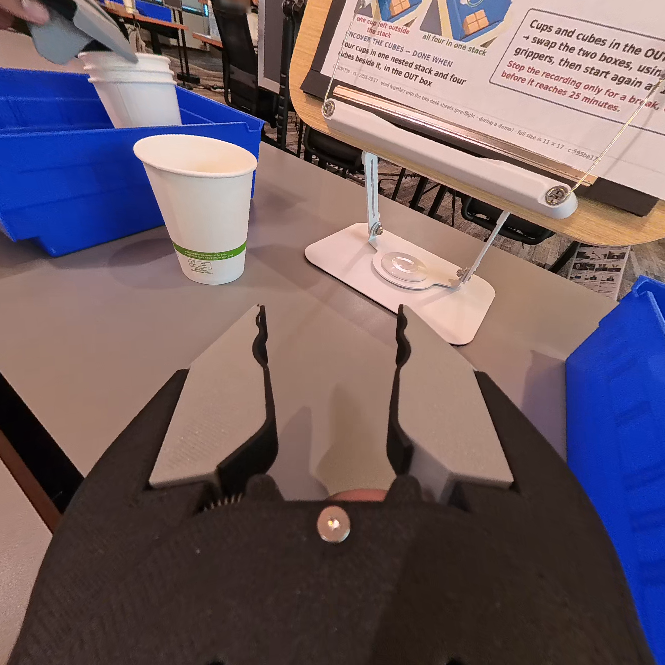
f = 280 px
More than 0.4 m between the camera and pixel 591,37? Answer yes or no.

No.

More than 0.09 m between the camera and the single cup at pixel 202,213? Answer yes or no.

Yes.

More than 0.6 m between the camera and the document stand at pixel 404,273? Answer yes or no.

No.

